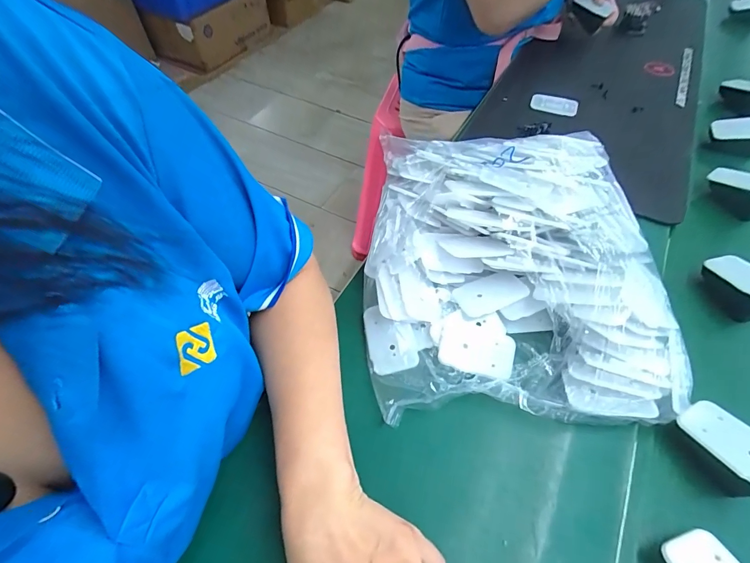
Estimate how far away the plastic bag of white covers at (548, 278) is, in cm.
38.8
